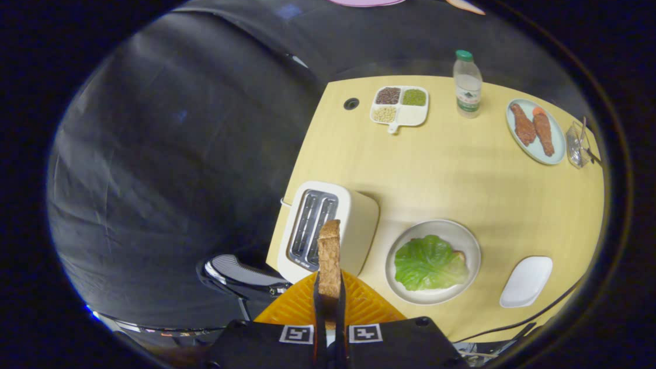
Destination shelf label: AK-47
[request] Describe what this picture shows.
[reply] A gripper works over a light wooden table set with a toaster, a plate of lettuce, a plate of reddish-brown meat-like pieces, a water bottle and a few small dishes.
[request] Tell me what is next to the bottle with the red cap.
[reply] The bottle's cap is green, not red.
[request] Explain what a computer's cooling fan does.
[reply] It moves air through the computer to carry heat away from its parts.
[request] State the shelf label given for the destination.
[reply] The destination shelf label is AK-47.
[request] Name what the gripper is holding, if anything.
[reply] A slice of bread
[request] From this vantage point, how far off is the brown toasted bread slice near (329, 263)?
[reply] approx. 11.6 cm
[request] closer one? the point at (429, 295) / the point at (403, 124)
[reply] the point at (429, 295)
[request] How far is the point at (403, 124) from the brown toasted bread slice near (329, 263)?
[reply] approx. 44.6 cm
